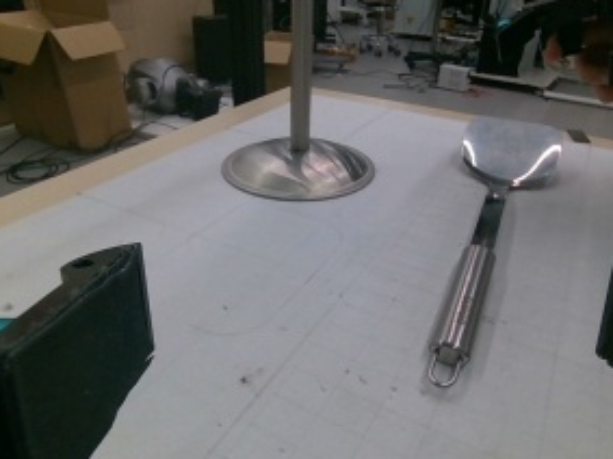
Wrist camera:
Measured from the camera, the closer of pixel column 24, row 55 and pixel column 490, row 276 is pixel column 490, row 276.
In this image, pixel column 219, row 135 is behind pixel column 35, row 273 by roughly 23.9 cm.
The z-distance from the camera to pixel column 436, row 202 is 41.0 cm.
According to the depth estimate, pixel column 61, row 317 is 6.3 cm from the camera.
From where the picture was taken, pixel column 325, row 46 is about 371.5 cm away.
